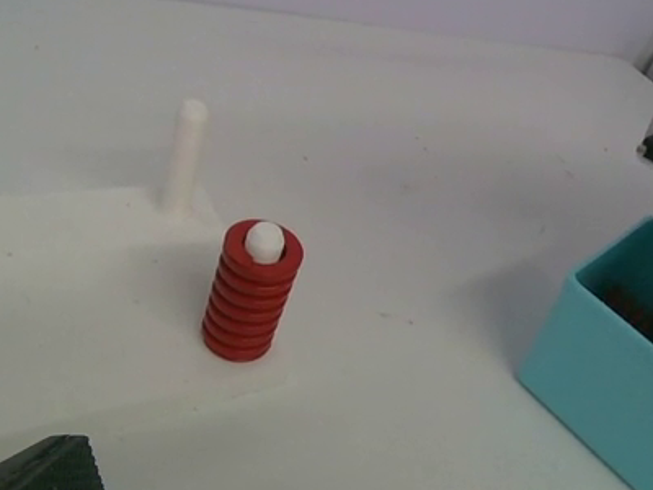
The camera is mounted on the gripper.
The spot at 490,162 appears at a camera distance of 471 millimetres.
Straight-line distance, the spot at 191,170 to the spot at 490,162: 251 millimetres.
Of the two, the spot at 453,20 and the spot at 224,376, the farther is the spot at 453,20.
